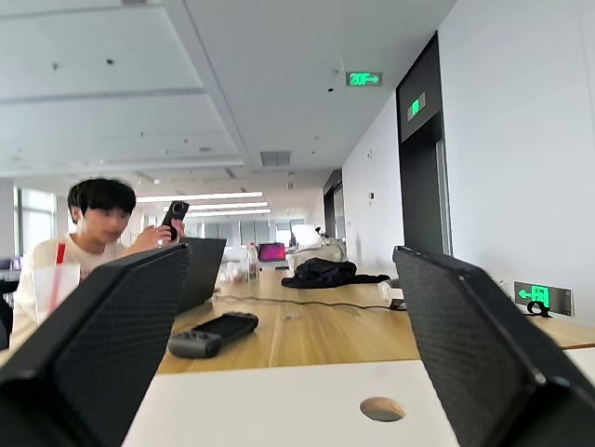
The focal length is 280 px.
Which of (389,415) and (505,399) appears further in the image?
(389,415)

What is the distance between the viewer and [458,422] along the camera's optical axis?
66 mm

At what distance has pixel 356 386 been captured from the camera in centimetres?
36.9

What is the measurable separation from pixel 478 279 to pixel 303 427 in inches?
11.69

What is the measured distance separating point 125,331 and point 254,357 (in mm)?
464

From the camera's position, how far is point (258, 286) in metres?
1.30

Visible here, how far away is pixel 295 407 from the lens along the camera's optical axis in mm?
327

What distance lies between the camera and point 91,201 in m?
0.94

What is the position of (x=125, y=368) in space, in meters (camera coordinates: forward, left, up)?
(0.064, 0.039, -0.030)

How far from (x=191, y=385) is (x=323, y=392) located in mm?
184

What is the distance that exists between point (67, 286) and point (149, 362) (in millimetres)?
649

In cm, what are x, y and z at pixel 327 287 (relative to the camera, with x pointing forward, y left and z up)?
(119.2, -12.4, -20.8)

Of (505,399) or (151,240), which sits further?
(151,240)

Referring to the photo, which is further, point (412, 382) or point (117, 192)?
point (117, 192)

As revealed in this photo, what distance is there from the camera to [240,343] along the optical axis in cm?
56.1

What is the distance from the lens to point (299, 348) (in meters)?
0.51

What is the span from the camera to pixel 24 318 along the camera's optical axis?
2.596 ft

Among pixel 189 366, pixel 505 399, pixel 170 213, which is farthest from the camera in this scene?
pixel 170 213

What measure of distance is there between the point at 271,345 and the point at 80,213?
0.84m

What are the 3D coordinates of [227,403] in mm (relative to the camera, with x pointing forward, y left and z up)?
(343, 86, -201)

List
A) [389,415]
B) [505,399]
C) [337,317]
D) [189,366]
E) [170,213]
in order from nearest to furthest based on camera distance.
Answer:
[505,399] → [389,415] → [189,366] → [337,317] → [170,213]

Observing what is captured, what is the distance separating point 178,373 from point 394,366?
1.078ft

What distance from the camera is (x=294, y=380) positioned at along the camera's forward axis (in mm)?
391
